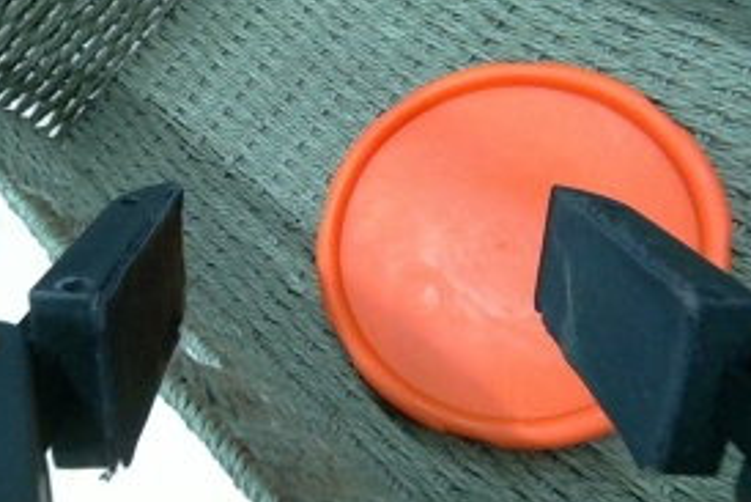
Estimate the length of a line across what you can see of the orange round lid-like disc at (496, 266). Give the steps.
Real size ≈ 15.1 cm
Edges: (398, 407), (623, 86)
Size in the image = √((623 - 398)² + (407 - 86)²) = 392 px
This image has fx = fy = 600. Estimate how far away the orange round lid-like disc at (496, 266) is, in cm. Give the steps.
Distance = focal length · real size / size in the image = 600 · 15.1 / 392 = 23.1 cm
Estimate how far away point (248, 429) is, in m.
0.160
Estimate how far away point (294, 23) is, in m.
0.339
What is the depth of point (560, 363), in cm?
21.1
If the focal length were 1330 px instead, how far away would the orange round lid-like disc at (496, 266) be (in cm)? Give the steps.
Distance = focal length · real size / size in the image = 1330 · 15.1 / 392 = 51.2 cm
